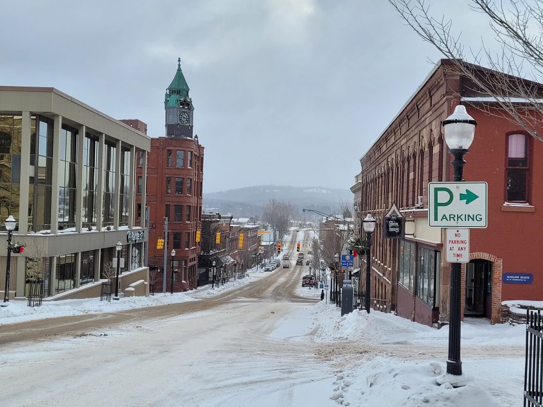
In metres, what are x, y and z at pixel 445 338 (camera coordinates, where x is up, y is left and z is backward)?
(-4.09, -5.26, -16.23)

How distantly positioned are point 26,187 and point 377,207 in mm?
23422

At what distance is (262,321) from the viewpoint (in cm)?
2389

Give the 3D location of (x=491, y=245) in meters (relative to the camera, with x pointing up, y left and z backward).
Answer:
(-1.45, -7.54, -18.50)

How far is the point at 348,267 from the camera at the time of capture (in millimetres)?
38147

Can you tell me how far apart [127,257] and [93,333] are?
99.8 feet

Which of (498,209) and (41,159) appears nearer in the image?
(498,209)

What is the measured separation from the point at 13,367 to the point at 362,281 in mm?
39681

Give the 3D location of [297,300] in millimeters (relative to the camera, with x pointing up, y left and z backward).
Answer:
(-10492, -2751, -57923)

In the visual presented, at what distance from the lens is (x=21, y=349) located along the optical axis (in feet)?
45.1

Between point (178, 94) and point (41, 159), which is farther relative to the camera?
point (178, 94)

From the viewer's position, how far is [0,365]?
1173cm

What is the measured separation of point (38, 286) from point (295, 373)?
23180mm

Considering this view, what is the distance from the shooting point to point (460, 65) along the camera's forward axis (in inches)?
301

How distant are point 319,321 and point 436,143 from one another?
9490 mm

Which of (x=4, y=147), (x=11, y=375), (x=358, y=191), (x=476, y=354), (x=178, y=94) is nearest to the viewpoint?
(x=11, y=375)

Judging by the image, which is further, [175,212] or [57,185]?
[175,212]

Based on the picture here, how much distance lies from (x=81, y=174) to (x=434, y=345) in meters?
28.8

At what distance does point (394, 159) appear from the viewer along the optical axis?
103 feet

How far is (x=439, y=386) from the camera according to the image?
7827 mm

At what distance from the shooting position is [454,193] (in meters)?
8.29

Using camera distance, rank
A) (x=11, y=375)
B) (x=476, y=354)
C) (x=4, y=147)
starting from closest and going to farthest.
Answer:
(x=11, y=375) < (x=476, y=354) < (x=4, y=147)

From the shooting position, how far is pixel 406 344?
603 inches
